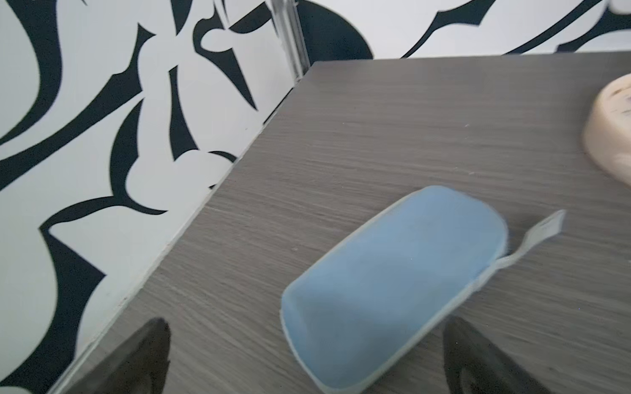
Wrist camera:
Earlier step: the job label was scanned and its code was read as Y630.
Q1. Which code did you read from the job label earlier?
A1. The code was Y630.

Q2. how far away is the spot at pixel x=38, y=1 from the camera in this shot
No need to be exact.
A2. 226 mm

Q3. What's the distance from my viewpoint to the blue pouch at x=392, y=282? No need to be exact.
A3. 206 mm

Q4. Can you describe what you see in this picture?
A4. A light blue, rounded pouch-like object with a pale strap lies on a grey wood-grain table, with a round beige object at the right edge and black-and-white patterned panels behind.

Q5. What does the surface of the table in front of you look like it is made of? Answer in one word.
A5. Wood

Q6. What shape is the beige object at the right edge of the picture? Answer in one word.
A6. Round

